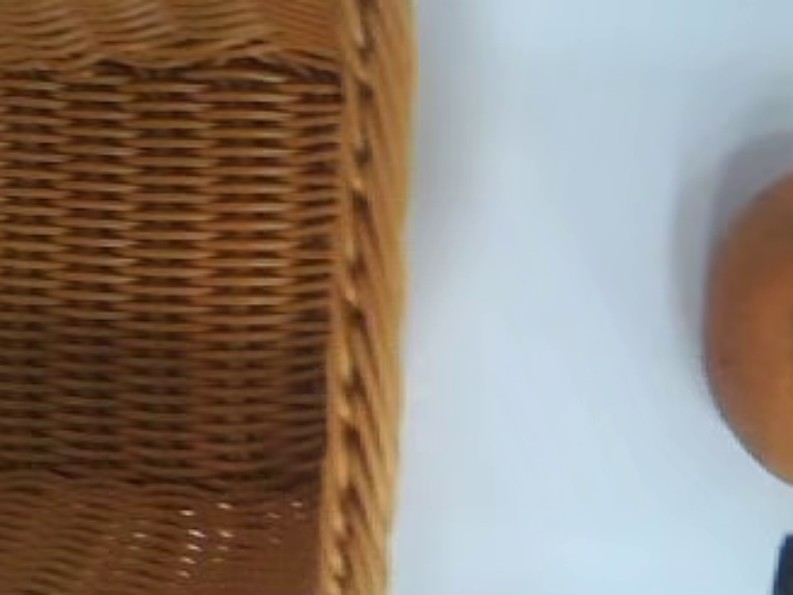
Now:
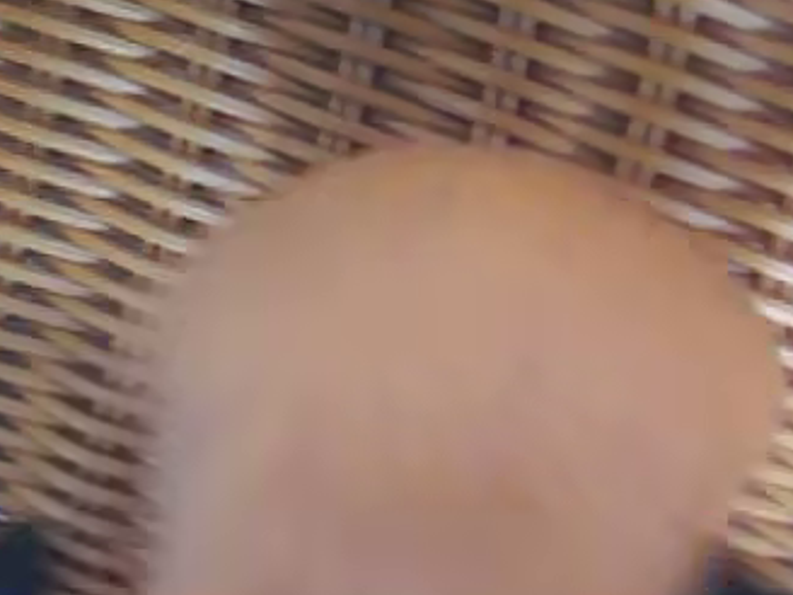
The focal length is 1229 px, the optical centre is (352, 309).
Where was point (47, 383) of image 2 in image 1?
out of view
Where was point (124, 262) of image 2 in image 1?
out of view
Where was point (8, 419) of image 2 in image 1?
out of view
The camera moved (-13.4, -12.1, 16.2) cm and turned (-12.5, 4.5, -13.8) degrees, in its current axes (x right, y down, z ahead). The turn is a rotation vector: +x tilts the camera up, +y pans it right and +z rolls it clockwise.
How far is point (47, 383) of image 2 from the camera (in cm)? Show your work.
Match in image 1: out of view, so can't triangulate
Estimated depth ≈ 19.0 cm
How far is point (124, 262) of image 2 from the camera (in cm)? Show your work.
Match in image 1: out of view, so can't triangulate
Estimated depth ≈ 18.3 cm
